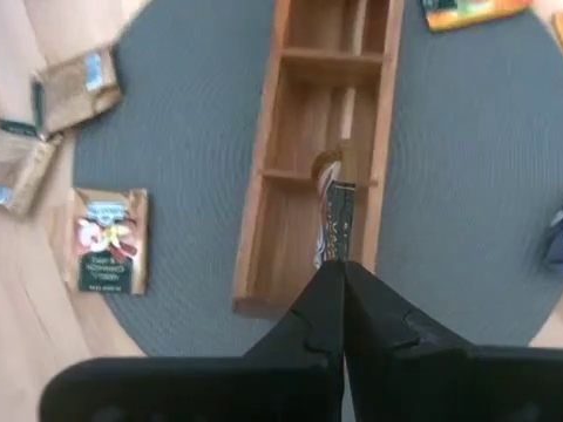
**Question:** If you measured from the camera, would the spot at pixel [373, 406] or the spot at pixel [177, 89] be closer?
Options: the spot at pixel [373, 406] | the spot at pixel [177, 89]
**Answer:** the spot at pixel [373, 406]

**Question:** Tell me how far it is between the spot at pixel [293, 74] and the spot at pixel [373, 406].
Options: 22.7 centimetres | 5.6 centimetres | 11.3 centimetres
**Answer:** 22.7 centimetres

**Question:** i need the depth for the spot at pixel [543, 208]
Options: 13.5 centimetres | 24.6 centimetres
**Answer:** 24.6 centimetres

**Question:** Please estimate how far the spot at pixel [32, 185] lies from the spot at pixel [216, 211].
Options: 14.1 centimetres | 7.8 centimetres | 2.3 centimetres | 4.3 centimetres
**Answer:** 14.1 centimetres

